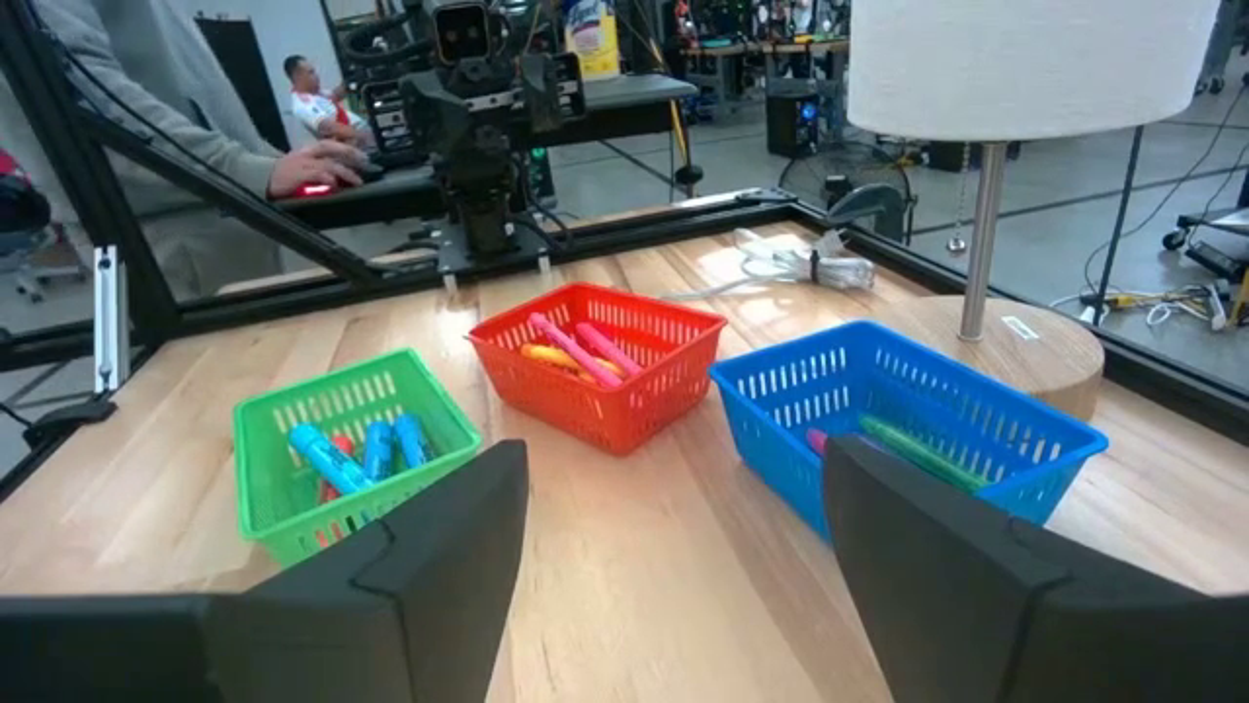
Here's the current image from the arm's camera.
10 cm: is the red basket seen at (660, 332) wider than that?

Yes

Which sits in front relative to the camera, the blue basket seen at (847, 372) or the red basket seen at (660, 332)?

blue basket

Tell me the distance between the camera and the green basket seen at (387, 387). Give it in centimeters.

42.9

how far is it the red basket seen at (660, 332) to the green basket seen at (387, 387)
Give it in centimeters.

19.3

